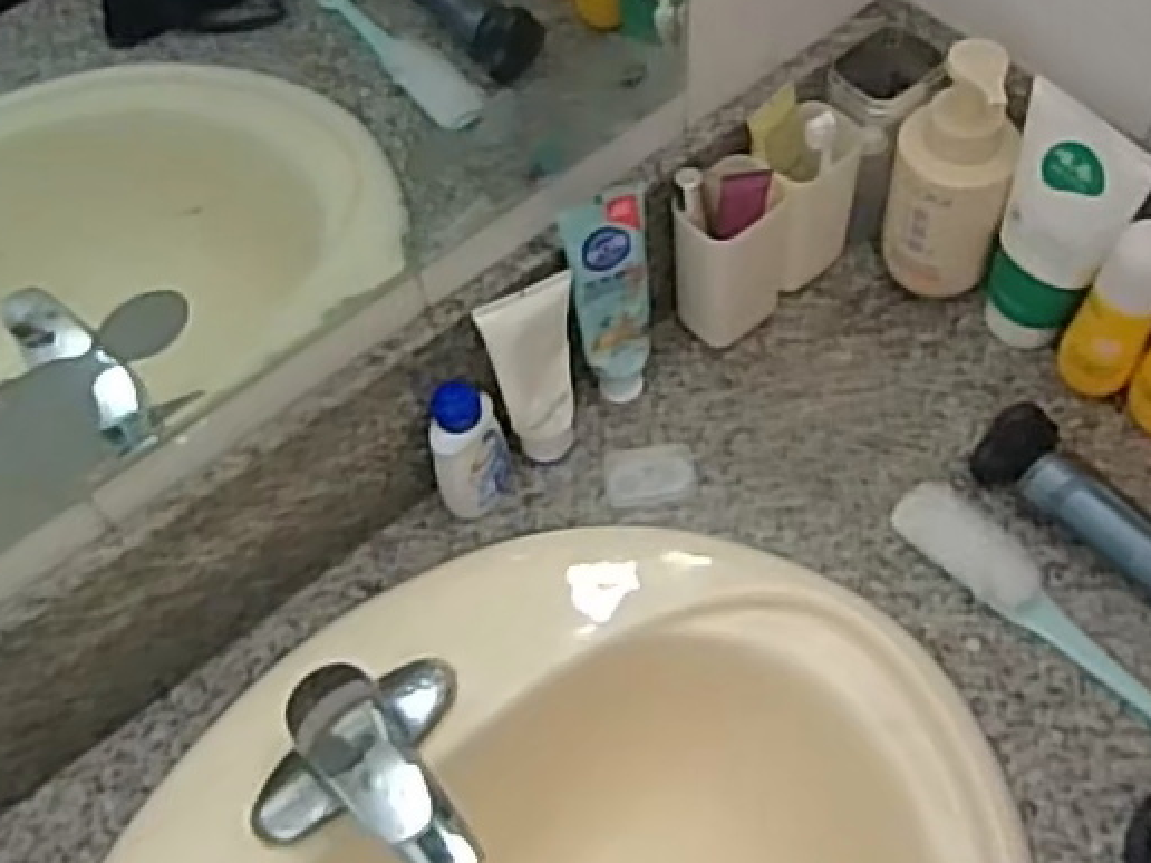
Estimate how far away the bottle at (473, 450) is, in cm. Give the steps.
Opposite edges: (455, 379), (481, 517)
Physical size: about 8.4 cm
Apparent size = sqrt((481 - 455)^2 + (517 - 379)^2) = 140 px
Focal length: about 1290 px
Depth = focal length * physical size / apparent size = 1290 * 8.4 / 140 = 77.4 cm
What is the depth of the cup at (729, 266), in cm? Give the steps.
Opposite edges: (727, 158), (732, 347)
Physical size: about 12.4 cm
Apparent size = sqrt((732 - 727)^2 + (347 - 158)^2) = 189 px
Depth = focal length * physical size / apparent size = 1290 * 12.4 / 189 = 84.6 cm
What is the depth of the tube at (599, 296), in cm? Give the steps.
Opposite edges: (600, 197), (615, 405)
Physical size: about 12.9 cm
Apparent size = sqrt((615 - 600)^2 + (405 - 197)^2) = 209 px
Depth = focal length * physical size / apparent size = 1290 * 12.9 / 209 = 79.6 cm
